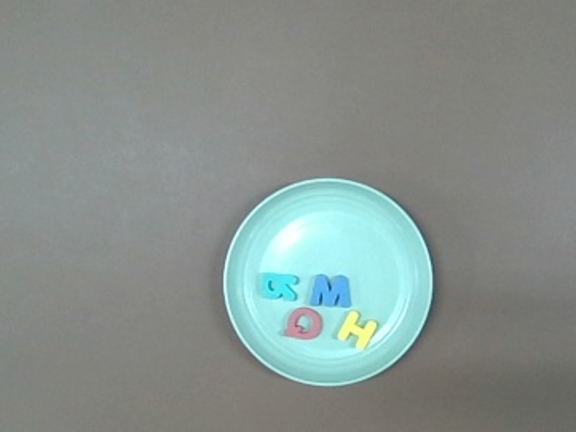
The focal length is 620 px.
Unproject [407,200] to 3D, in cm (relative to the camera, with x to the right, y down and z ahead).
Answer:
(11.9, -1.5, 60.9)

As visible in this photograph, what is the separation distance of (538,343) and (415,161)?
221 mm

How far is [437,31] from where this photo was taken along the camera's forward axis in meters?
0.61

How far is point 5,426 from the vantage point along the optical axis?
63.1 cm

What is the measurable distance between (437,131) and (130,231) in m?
0.32

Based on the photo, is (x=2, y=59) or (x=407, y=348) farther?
(x=2, y=59)

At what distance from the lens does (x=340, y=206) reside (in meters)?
0.60

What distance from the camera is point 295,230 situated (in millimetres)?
610

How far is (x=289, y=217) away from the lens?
0.61 metres

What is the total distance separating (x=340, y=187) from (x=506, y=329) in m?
0.22

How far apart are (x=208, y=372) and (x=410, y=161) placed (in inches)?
11.48

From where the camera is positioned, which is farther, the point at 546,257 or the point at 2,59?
the point at 2,59

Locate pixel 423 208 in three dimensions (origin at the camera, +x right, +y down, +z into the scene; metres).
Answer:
(0.135, -0.007, 0.608)

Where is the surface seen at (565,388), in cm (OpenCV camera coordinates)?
(28.2, 17.4, 59.4)

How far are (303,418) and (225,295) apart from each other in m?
0.15

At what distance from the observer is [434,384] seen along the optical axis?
1.978 feet

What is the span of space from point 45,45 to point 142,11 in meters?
0.10

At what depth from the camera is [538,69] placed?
1.982 feet

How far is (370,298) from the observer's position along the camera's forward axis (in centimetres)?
60.4

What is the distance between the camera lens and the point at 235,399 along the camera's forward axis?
0.62m
